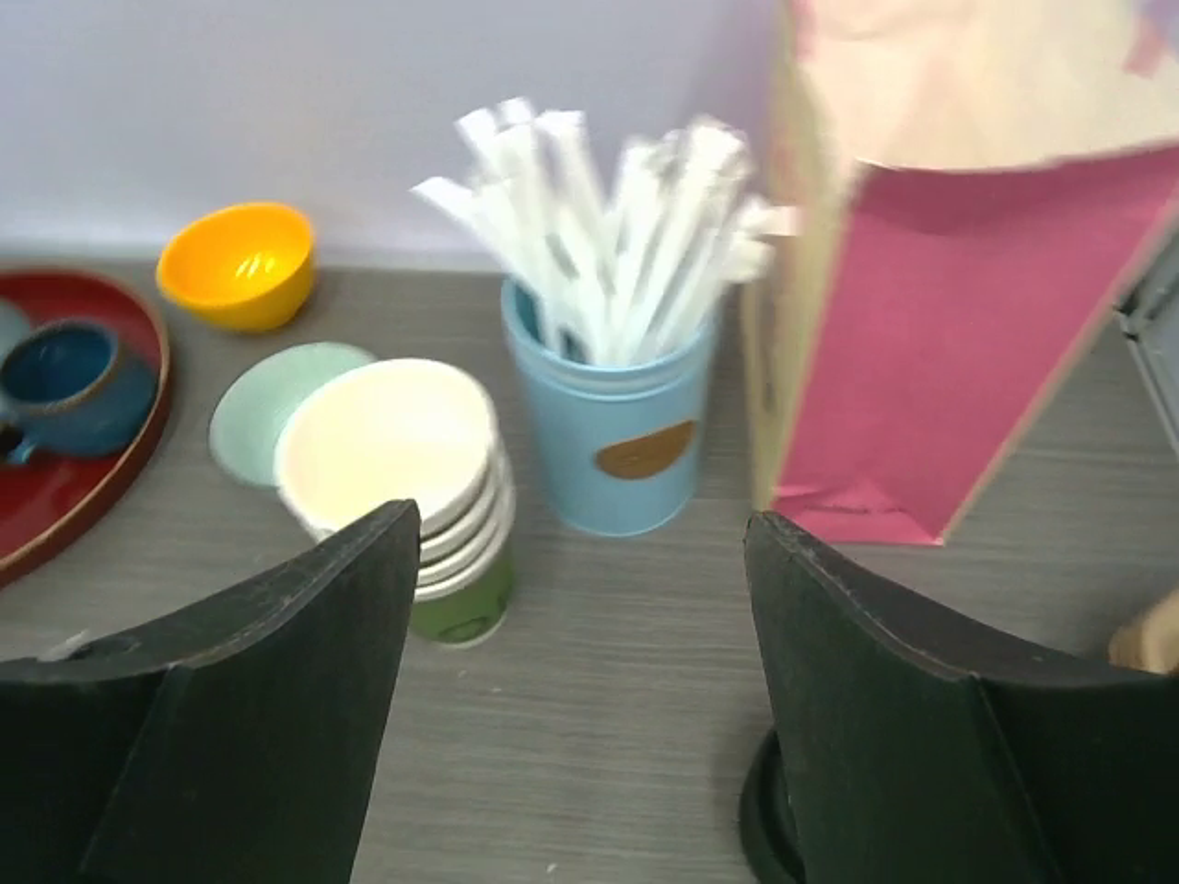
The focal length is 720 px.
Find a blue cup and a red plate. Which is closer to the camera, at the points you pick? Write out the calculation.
Blue cup: pixel (616, 431), depth ≈ 35.6 cm
Red plate: pixel (56, 496), depth ≈ 47.1 cm
Comparison: 35.6 < 47.1
Closer: blue cup
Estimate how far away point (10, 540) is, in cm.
45.3
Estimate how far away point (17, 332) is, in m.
0.533
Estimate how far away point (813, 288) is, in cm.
29.1
